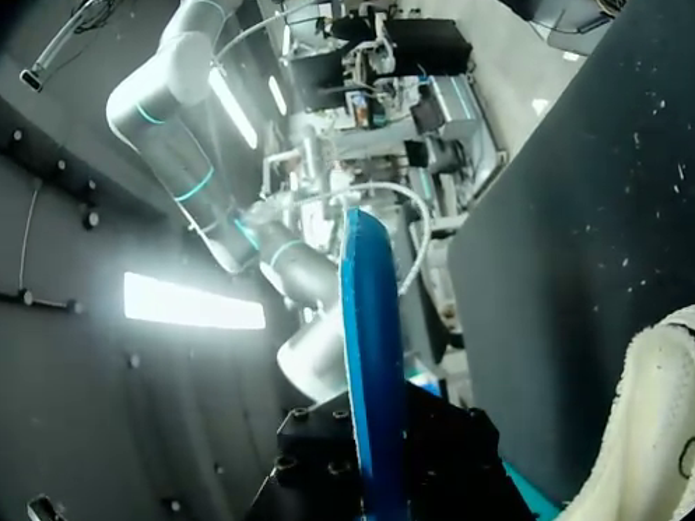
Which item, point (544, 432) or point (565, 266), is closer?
point (565, 266)

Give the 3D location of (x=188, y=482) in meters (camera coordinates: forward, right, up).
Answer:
(2.155, -1.851, -2.288)

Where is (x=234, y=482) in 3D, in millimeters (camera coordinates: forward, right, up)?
(3030, -1727, -2996)

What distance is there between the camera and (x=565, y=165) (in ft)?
0.581

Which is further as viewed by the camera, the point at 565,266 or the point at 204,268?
the point at 204,268

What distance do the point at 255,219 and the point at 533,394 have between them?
55.8cm

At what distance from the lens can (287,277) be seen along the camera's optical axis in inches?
19.28

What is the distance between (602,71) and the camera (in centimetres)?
10.4

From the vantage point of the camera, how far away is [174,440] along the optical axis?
7.446 ft

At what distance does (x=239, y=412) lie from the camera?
380.9 centimetres

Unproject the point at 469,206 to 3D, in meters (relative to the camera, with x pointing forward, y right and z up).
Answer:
(2.240, 0.978, 0.460)

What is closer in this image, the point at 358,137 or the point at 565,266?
the point at 565,266

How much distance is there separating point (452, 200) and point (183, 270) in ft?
10.479

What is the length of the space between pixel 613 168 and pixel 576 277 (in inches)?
3.93

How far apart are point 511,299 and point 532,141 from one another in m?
0.199

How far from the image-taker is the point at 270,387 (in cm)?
502.0

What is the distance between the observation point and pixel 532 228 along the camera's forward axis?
9.94 inches

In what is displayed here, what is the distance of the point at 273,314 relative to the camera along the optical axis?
5859 mm

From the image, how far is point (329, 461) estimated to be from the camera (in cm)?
7.4

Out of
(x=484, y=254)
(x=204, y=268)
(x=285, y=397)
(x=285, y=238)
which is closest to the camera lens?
(x=484, y=254)

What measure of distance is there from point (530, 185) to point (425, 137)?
224.7cm

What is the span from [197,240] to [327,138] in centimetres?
271.8

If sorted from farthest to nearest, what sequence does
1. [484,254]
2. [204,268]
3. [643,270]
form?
[204,268], [484,254], [643,270]
